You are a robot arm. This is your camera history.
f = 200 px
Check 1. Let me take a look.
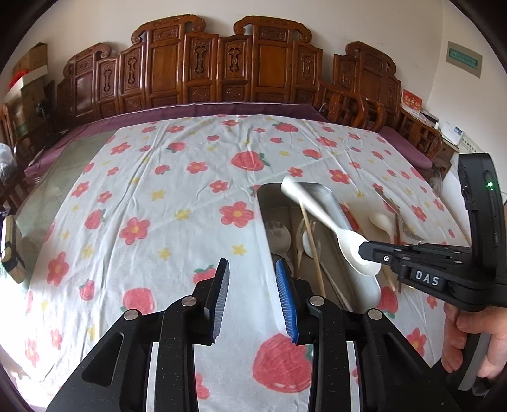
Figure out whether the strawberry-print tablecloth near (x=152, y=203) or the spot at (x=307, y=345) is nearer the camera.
The spot at (x=307, y=345) is closer to the camera.

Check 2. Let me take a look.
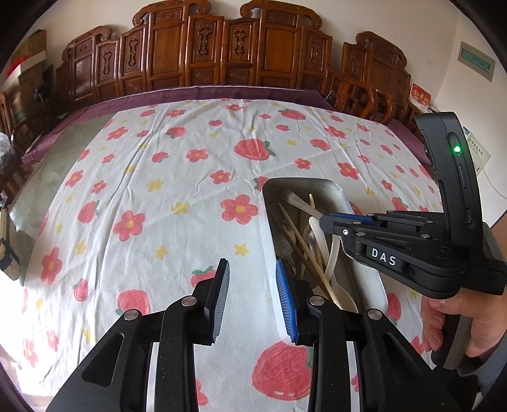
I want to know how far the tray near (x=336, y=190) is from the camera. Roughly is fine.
Close to 27 centimetres.

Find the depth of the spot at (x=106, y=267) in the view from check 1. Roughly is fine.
Estimated at 22 centimetres.

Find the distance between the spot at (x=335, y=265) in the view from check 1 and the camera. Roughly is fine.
Roughly 26 centimetres from the viewpoint.

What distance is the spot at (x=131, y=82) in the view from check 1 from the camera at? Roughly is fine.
Somewhere near 89 centimetres.

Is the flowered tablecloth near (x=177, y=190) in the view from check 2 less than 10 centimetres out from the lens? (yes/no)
No.

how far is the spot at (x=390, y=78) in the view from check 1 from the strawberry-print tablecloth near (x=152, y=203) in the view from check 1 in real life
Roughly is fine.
Looks like 184 centimetres.

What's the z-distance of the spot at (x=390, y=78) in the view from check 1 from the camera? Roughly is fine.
Its depth is about 100 centimetres.

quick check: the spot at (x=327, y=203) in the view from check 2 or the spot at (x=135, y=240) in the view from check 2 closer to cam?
The spot at (x=135, y=240) in the view from check 2 sits closer.

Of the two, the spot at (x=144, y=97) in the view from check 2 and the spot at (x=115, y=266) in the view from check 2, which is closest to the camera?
the spot at (x=115, y=266) in the view from check 2

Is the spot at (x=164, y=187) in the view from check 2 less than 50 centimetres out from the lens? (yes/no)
Yes.

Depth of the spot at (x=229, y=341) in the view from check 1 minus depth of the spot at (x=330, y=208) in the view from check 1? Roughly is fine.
Depth difference is -10 centimetres.

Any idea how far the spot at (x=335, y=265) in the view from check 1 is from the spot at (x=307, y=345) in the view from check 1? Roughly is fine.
Straight line: 12 centimetres.

